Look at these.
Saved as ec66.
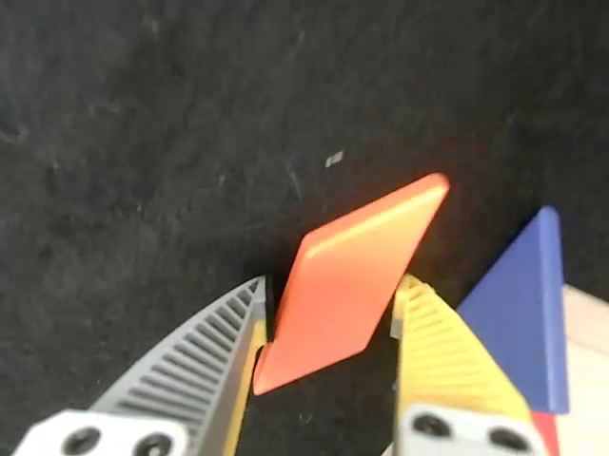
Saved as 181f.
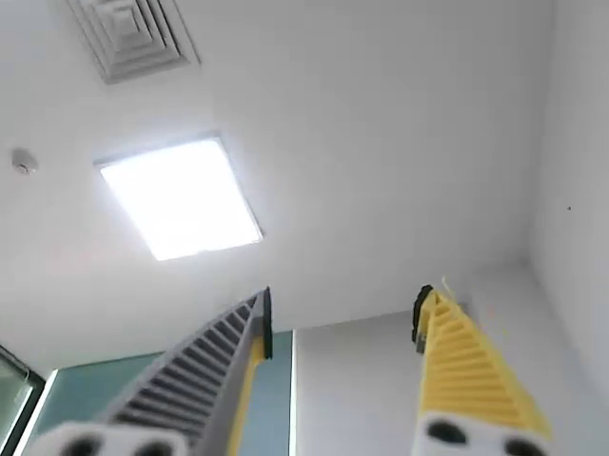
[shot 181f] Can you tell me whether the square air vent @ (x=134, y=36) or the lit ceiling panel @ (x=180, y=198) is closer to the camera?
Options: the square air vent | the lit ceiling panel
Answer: the square air vent
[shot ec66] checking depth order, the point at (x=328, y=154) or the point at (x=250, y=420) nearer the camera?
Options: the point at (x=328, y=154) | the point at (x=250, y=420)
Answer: the point at (x=328, y=154)
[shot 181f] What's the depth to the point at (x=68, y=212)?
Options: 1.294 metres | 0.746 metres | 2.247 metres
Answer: 1.294 metres
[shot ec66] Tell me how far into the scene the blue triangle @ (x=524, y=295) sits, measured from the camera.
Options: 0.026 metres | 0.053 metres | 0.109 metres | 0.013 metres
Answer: 0.109 metres
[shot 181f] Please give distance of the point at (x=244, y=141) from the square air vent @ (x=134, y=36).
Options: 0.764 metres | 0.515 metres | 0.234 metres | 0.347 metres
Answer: 0.347 metres
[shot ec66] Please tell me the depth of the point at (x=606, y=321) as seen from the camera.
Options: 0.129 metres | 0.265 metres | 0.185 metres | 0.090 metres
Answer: 0.129 metres
